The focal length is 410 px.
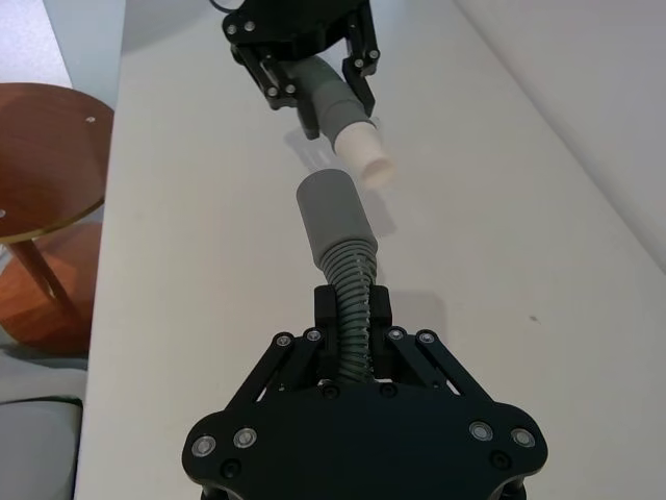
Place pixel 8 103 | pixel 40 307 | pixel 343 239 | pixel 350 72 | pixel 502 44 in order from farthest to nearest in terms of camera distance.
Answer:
1. pixel 40 307
2. pixel 8 103
3. pixel 502 44
4. pixel 350 72
5. pixel 343 239

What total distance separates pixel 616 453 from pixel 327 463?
0.966ft

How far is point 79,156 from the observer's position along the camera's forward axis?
0.86m

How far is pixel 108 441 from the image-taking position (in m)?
0.24

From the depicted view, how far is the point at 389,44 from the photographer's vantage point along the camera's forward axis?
56.2cm

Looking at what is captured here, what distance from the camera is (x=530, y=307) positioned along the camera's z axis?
0.35m

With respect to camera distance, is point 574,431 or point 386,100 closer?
point 574,431

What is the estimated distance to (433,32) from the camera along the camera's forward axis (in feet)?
1.93

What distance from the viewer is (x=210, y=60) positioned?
0.48 metres

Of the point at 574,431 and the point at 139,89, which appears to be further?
the point at 139,89

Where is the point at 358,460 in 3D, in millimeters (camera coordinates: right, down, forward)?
(6, 51, 98)

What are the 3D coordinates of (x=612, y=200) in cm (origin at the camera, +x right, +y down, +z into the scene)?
(29.3, -5.2, 42.8)

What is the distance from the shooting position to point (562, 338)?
33.6cm

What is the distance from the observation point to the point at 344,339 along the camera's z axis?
0.16 meters

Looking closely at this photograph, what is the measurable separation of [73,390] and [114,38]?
0.82 m

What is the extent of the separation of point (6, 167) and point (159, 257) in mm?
760

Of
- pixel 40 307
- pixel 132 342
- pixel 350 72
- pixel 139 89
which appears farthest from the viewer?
pixel 40 307

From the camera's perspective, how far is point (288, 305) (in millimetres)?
312

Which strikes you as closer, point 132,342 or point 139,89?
point 132,342

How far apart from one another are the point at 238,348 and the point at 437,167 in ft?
0.92

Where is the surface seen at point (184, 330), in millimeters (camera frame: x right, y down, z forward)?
(-107, 58, 290)

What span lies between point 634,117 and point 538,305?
0.24 meters

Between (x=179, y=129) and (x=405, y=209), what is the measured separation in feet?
0.78
